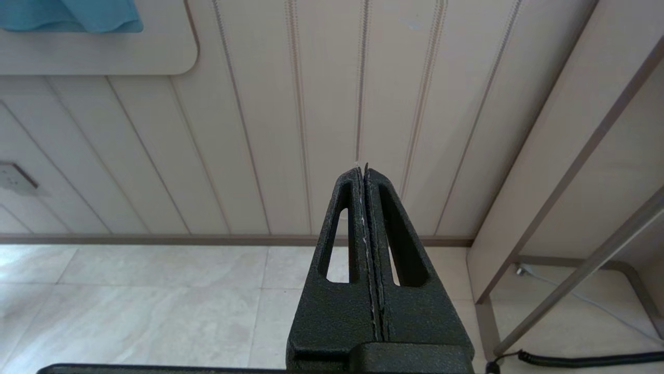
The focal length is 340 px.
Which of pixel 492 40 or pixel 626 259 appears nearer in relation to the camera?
pixel 492 40

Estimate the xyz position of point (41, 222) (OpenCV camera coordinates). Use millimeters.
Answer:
(-824, 86, 950)

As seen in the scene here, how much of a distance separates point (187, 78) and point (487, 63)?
538 mm

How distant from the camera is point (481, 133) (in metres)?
0.702

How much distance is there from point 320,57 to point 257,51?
0.356ft

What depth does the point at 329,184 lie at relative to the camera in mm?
828

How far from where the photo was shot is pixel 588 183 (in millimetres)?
708

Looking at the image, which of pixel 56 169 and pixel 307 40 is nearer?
pixel 307 40

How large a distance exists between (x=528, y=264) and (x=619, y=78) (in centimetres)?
64.0

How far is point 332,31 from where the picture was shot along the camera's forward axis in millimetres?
554

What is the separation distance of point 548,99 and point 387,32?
1.112 feet

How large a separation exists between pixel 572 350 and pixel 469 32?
768mm

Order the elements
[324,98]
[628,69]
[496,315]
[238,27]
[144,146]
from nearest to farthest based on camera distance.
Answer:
[628,69] → [238,27] → [324,98] → [144,146] → [496,315]

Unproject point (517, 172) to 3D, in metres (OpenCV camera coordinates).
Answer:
(0.382, -0.040, 0.704)

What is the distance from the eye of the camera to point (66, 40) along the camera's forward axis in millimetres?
558

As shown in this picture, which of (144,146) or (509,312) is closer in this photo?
(144,146)

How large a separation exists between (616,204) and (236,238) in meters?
0.945

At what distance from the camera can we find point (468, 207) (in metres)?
0.874

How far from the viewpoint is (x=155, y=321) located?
33.56 inches

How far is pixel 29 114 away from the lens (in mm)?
684

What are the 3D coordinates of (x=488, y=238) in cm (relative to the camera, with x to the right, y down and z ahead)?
(37.7, 11.3, 82.5)

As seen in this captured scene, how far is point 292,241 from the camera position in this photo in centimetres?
98.0

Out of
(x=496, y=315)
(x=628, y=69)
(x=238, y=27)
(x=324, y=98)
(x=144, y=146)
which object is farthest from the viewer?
(x=496, y=315)
